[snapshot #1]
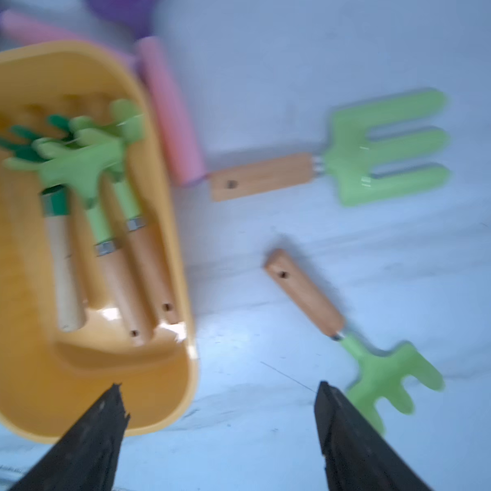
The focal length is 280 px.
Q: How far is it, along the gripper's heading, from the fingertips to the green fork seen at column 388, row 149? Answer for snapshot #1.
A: 6 in
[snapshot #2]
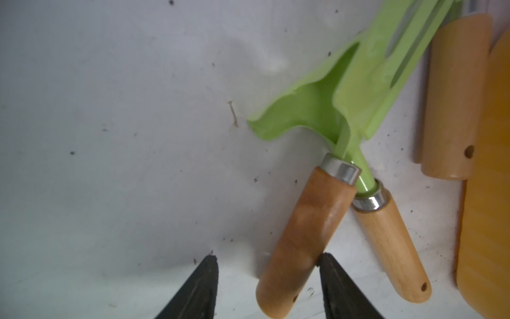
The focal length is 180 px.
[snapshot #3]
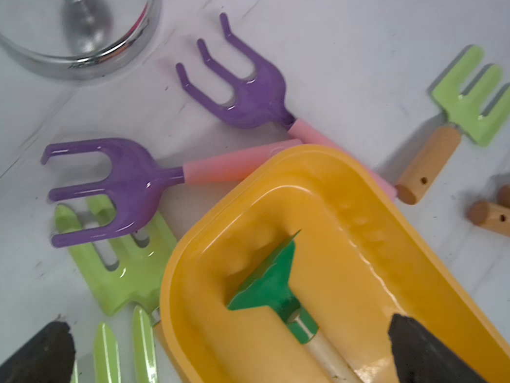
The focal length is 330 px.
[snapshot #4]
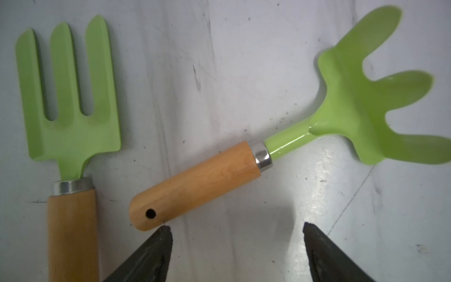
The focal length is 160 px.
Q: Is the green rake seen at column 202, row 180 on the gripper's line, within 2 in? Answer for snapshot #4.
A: Yes
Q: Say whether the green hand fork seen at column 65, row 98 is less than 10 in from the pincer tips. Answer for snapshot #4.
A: Yes
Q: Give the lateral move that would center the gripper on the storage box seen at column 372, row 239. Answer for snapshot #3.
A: Right 5 in
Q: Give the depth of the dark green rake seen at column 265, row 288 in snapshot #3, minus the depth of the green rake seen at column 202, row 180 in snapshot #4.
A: 6 in
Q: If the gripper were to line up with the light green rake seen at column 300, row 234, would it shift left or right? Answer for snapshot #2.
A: Right
